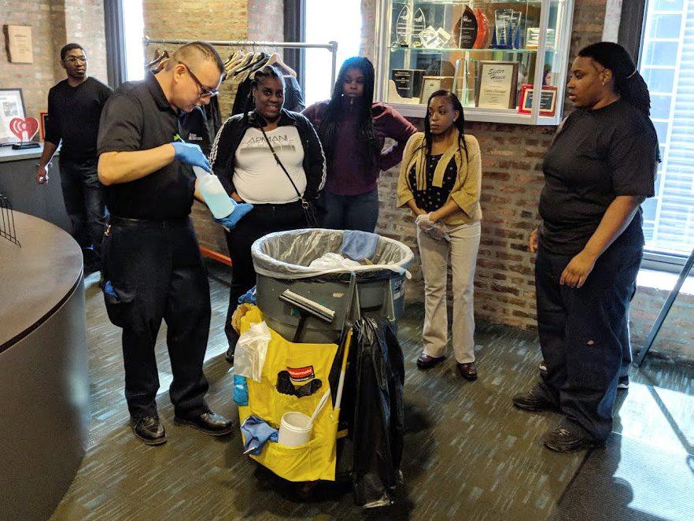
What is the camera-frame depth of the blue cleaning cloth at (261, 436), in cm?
250.8
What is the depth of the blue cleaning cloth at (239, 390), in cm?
259.2
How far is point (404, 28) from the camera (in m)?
4.211
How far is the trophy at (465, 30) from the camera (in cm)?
400.4
